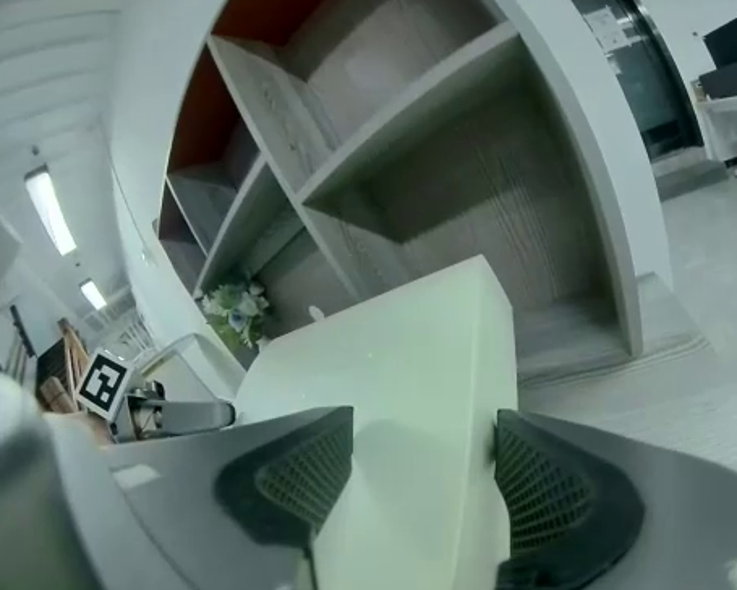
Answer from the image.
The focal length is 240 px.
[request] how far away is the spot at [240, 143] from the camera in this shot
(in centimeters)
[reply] 45.1 centimeters from the camera.
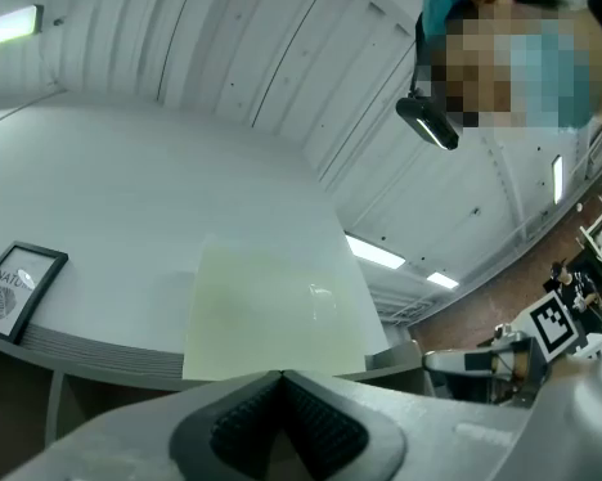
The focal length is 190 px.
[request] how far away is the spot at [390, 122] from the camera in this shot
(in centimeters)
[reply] 153.7 centimeters from the camera.
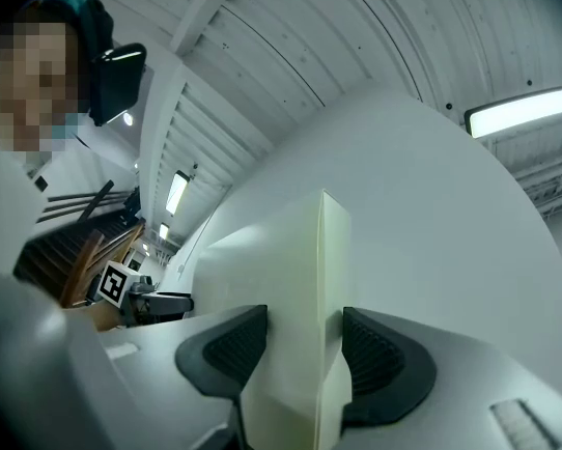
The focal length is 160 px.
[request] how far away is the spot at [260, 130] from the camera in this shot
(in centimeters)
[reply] 125.1 centimeters from the camera.
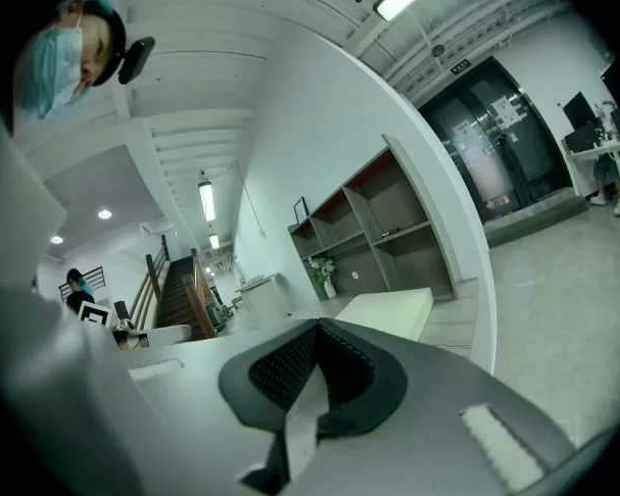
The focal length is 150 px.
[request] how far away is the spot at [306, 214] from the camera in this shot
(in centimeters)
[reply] 108.3 centimeters from the camera.
